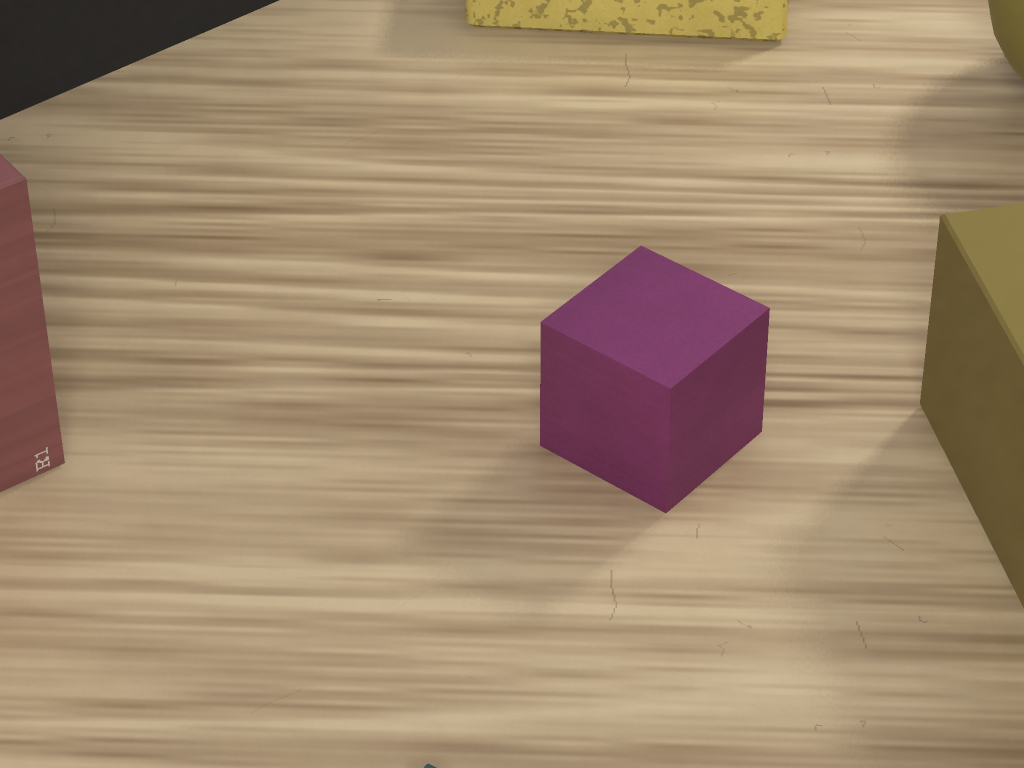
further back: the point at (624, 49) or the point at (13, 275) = point at (624, 49)
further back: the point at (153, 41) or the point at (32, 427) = point at (153, 41)
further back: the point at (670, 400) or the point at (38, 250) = point at (38, 250)
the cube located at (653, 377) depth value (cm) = 63.1
